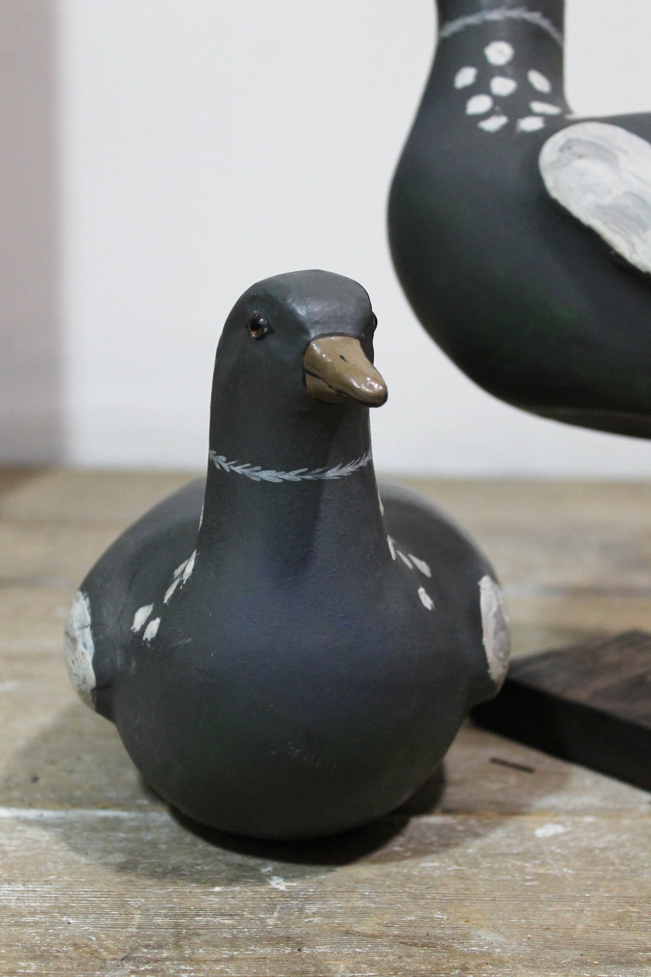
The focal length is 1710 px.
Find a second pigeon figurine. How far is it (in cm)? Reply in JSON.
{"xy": [288, 595], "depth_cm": 54.1}
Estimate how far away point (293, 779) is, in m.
0.543
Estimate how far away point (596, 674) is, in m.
0.704
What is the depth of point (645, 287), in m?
0.595
